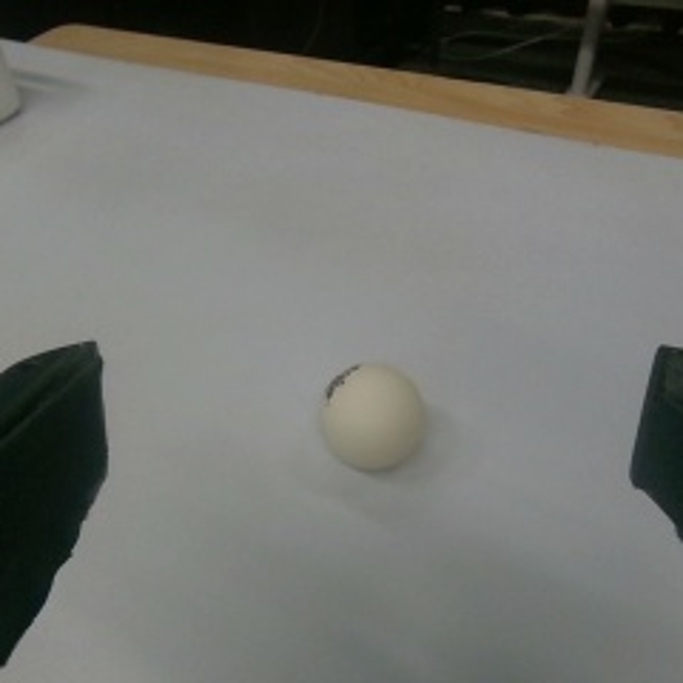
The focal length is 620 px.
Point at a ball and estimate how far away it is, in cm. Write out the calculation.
Pixel: (374, 416)
Edge pixels: (372, 362), (372, 470)
Apparent size = 470 - 362 = 108 px
Real size: about 4.0 cm
Depth = focal length * real size / apparent size = 620 * 4.0 / 108 = 23.0 cm
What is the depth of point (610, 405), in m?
0.256
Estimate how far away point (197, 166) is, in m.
0.419
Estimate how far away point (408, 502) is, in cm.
23.6
